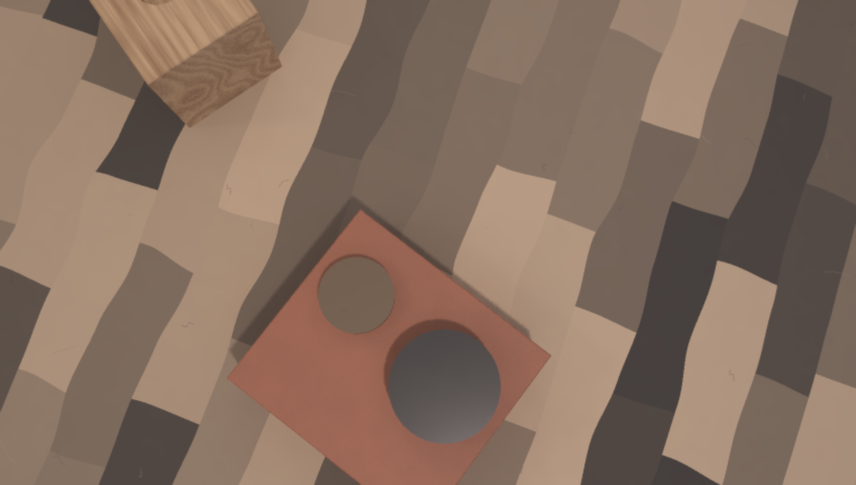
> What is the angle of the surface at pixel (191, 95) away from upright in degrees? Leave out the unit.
0
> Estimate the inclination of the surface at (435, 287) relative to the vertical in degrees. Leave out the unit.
90
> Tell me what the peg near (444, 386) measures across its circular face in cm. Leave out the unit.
5
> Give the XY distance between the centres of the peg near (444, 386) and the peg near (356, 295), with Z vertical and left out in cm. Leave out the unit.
5
